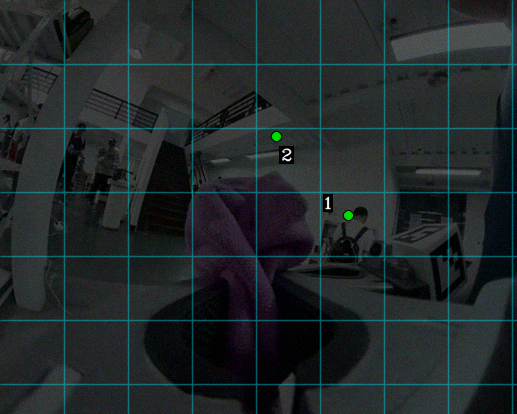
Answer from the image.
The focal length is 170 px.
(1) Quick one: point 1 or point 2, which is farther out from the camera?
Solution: point 2
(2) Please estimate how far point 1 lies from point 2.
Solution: approx. 2.17 meters
